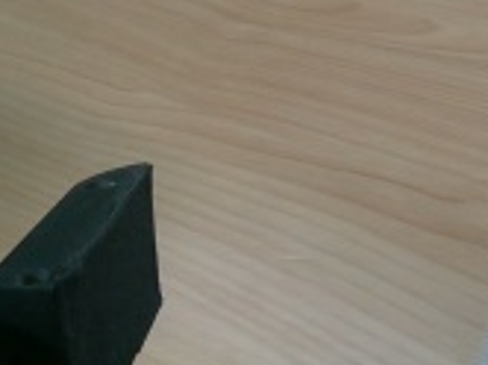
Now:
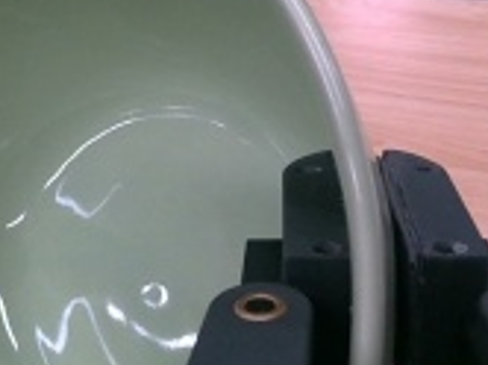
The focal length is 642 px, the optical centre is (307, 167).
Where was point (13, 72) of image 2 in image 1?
out of view
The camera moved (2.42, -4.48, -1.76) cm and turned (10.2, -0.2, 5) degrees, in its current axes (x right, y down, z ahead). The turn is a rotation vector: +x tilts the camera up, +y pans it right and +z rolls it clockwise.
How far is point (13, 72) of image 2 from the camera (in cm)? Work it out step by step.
In image 1: out of view, so can't triangulate
Depth by eye ≈ 16.4 cm
